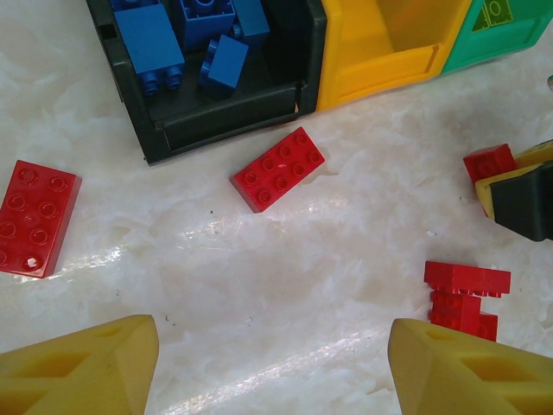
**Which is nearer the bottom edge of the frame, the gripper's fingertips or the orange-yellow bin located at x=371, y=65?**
The gripper's fingertips.

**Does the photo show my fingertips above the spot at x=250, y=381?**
Yes.

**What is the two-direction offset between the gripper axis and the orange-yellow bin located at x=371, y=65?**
2.7 inches right; 2.3 inches up.

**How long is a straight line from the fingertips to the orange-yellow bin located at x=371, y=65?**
8.3 inches.

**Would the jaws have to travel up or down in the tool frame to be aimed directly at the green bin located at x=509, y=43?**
Up.

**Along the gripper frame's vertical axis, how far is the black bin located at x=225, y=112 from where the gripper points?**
1.3 inches up.

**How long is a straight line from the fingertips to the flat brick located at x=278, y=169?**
6.4 inches.

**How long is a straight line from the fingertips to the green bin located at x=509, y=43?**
13.7 inches.

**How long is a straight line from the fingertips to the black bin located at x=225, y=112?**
6.0 inches.

